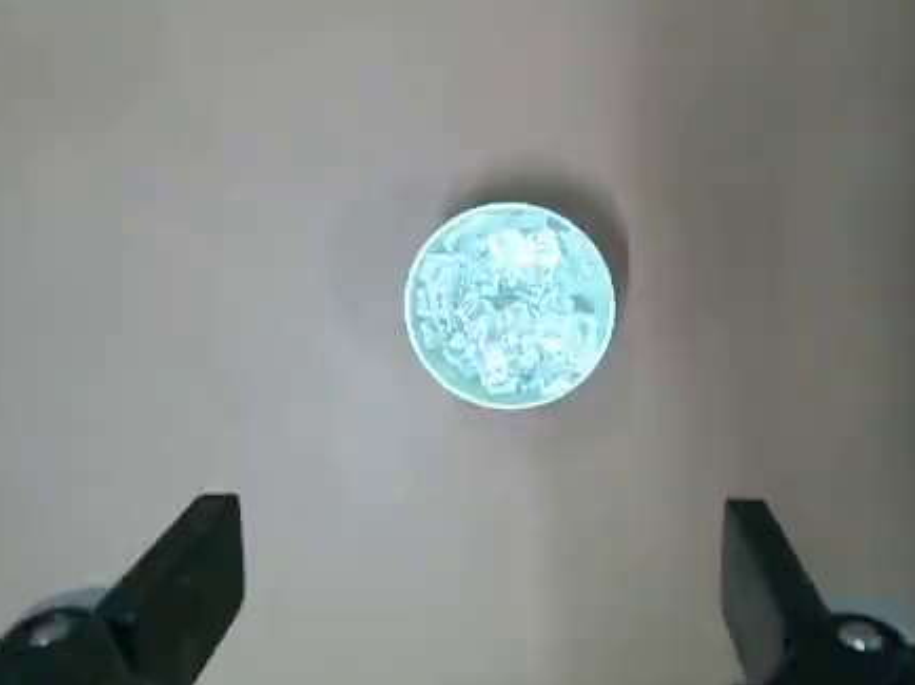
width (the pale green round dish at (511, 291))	0.136 meters.
